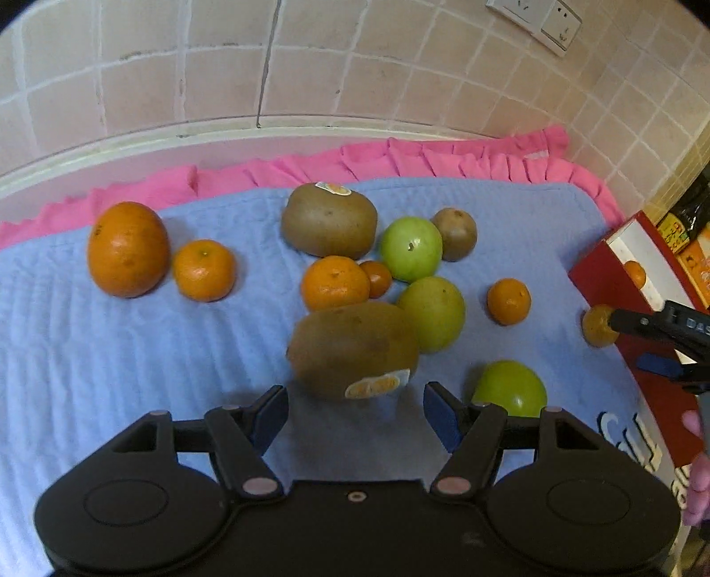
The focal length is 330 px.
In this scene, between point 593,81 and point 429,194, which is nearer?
point 429,194

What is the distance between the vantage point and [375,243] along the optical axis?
251 mm

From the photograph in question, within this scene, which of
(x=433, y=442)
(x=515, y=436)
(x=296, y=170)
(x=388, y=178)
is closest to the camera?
(x=515, y=436)

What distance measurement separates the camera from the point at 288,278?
211 mm

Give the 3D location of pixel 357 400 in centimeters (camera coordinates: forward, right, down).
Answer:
(18.1, 0.1, 5.0)

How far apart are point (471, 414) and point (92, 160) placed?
333mm

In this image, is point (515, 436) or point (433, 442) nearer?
point (515, 436)

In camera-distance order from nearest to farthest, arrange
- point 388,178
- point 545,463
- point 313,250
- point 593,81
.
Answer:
point 545,463 < point 313,250 < point 388,178 < point 593,81

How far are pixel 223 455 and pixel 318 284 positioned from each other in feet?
0.424

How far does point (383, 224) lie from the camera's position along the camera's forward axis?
26.7 centimetres

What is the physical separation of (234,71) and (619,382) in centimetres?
46.9

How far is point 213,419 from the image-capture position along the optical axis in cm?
8.9

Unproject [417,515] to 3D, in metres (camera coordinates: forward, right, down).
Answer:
(0.052, 0.012, 0.038)

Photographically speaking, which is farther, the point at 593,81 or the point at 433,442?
the point at 593,81

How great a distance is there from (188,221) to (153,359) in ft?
0.352

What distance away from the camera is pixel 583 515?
43 millimetres

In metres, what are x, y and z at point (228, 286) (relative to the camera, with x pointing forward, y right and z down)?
(0.186, -0.075, -0.014)

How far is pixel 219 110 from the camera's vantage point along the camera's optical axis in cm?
24.1

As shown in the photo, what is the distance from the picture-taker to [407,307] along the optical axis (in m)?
0.195

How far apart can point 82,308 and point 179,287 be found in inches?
2.84

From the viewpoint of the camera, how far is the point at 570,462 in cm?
6.0

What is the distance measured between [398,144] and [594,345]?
0.978 ft

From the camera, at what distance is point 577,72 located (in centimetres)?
32.0
